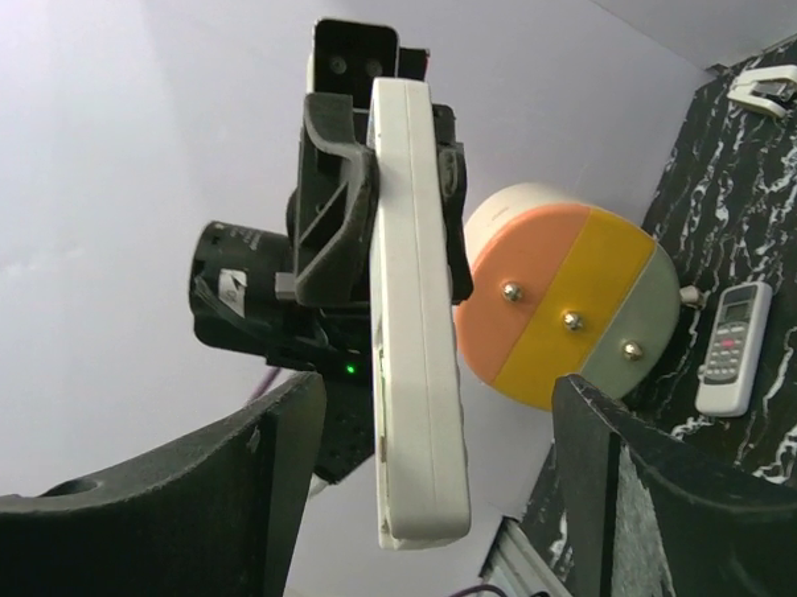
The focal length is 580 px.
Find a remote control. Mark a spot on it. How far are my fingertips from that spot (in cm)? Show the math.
Where the fingertips would meet: at (434, 385), depth ≈ 14.9 cm
Remote control: at (746, 299), depth ≈ 55.1 cm
Ahead = object depth - fingertip depth = 55.1 - 14.9 = 40.2 cm
Right of the fingertips ≈ 27.9 cm
Down from the fingertips ≈ -3.5 cm
Distance = √(ahead² + right² + down²) = √(40.2² + 27.9² + (-3.5)²) = 49.1 cm
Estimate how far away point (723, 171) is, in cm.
70.4
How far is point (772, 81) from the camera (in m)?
0.647
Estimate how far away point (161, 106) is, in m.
0.700
